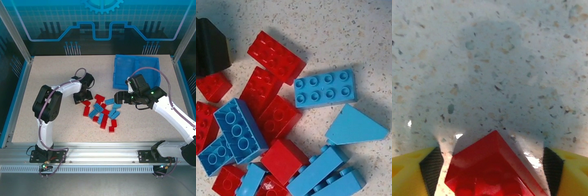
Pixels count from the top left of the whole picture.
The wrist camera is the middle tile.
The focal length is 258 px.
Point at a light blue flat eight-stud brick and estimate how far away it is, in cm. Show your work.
Pixel: (325, 88)
Endpoints: (295, 93), (354, 84)
Apparent size = √((354 - 295)² + (93 - 84)²) = 60 px
Physical size ≈ 6.4 cm
Depth = focal length · physical size / apparent size = 258 · 6.4 / 60 = 27.5 cm
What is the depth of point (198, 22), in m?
0.264
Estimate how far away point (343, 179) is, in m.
0.243
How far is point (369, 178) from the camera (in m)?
0.266
